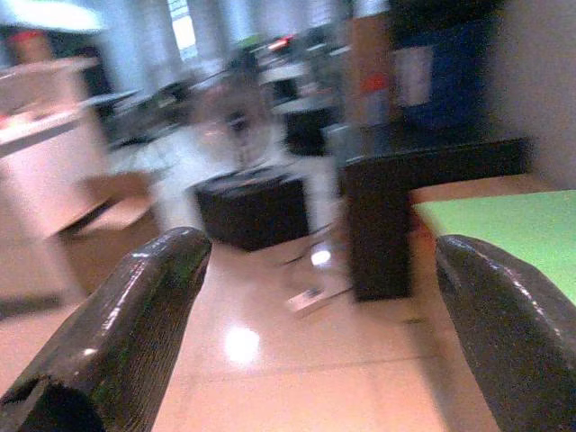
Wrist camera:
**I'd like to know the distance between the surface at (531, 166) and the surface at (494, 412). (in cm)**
109.8 cm.

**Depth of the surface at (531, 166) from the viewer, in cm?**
97.3 cm.

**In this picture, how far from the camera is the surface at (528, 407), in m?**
0.064 m.

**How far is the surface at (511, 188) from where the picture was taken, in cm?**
93.1 cm.

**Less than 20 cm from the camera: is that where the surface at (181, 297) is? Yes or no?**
Yes.

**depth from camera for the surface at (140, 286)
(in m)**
0.068 m.

